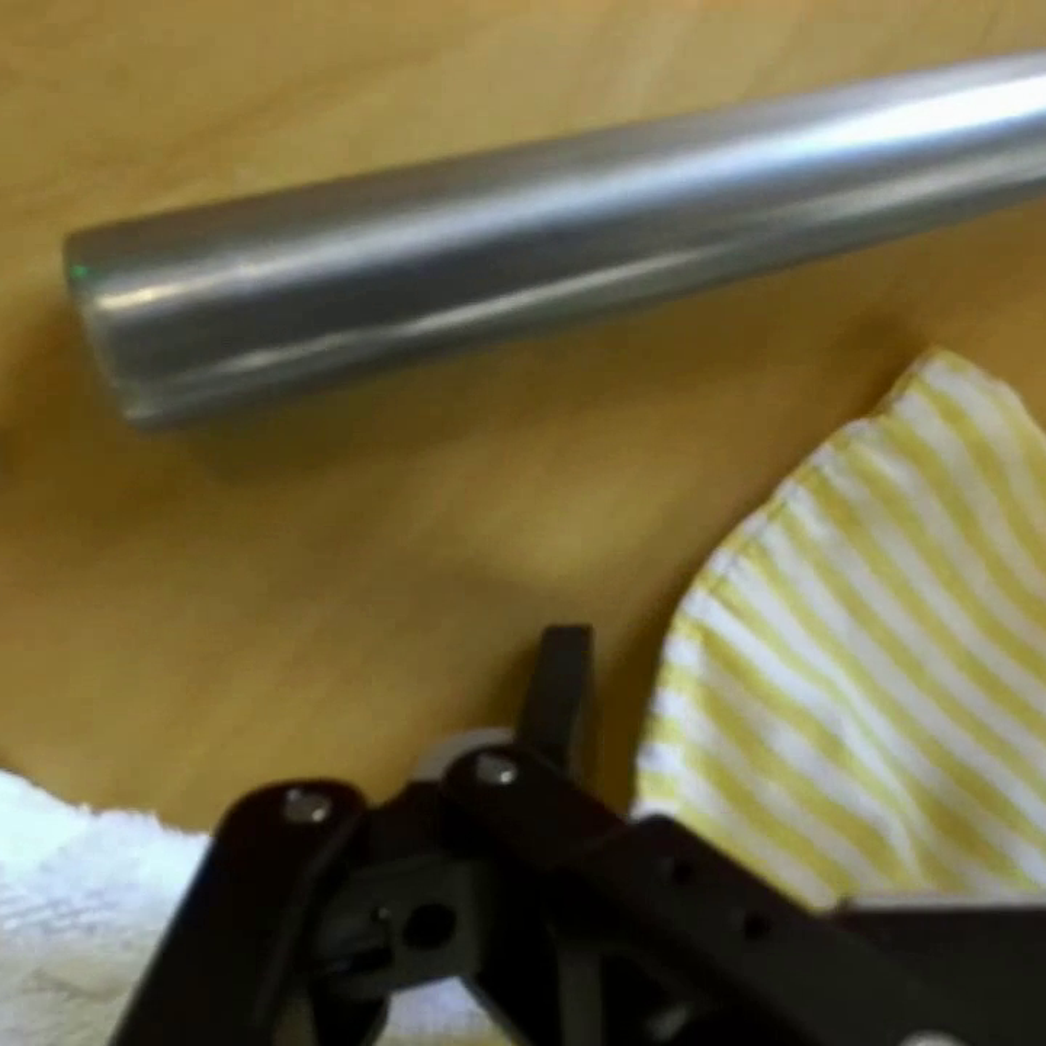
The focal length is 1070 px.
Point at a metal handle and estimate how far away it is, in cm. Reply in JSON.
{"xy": [276, 292], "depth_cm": 10.8}
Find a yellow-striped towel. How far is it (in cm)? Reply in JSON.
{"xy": [897, 738], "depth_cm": 17.6}
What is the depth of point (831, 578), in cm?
16.8
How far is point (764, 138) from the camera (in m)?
0.12
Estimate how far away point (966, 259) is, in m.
0.17
